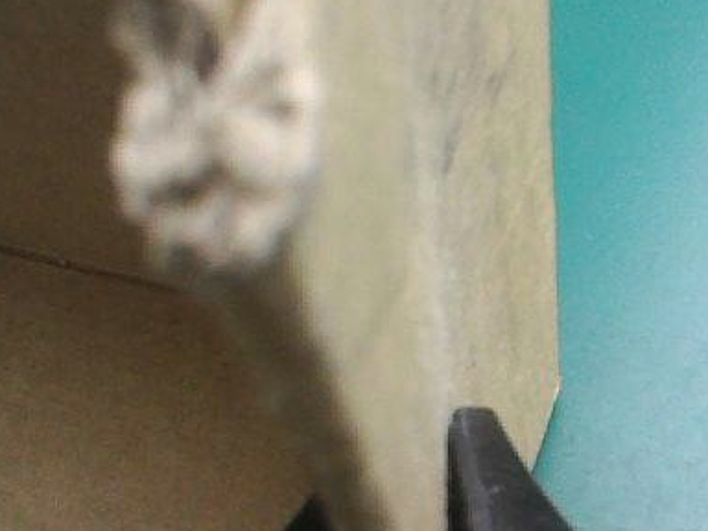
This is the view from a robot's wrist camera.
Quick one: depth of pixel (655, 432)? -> ~8.7in.
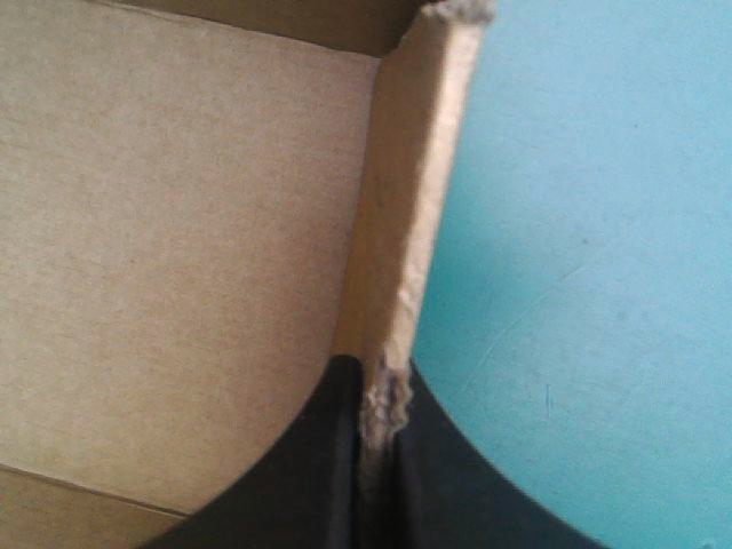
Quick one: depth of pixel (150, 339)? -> ~7.8in.
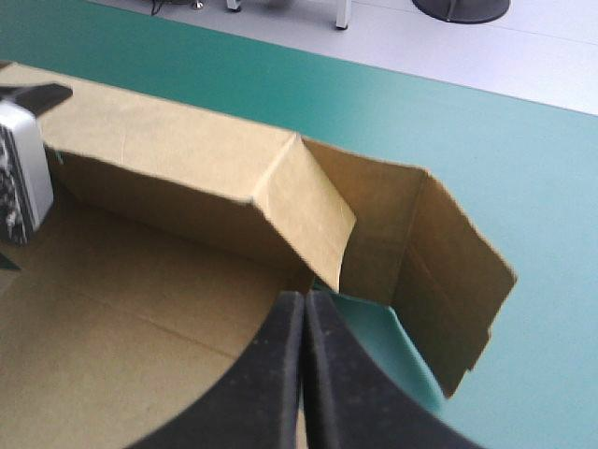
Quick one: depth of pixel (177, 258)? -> ~19.0in.
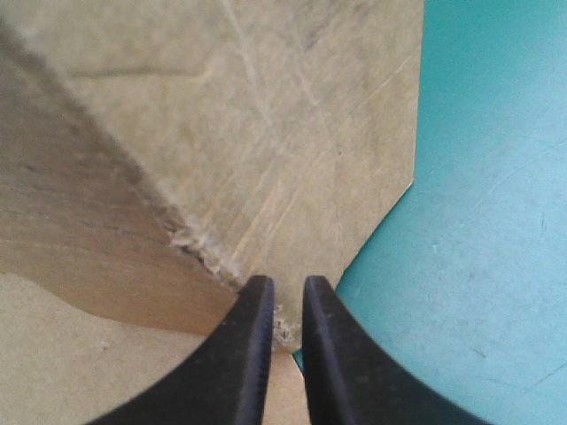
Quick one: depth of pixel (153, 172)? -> ~3.5in.
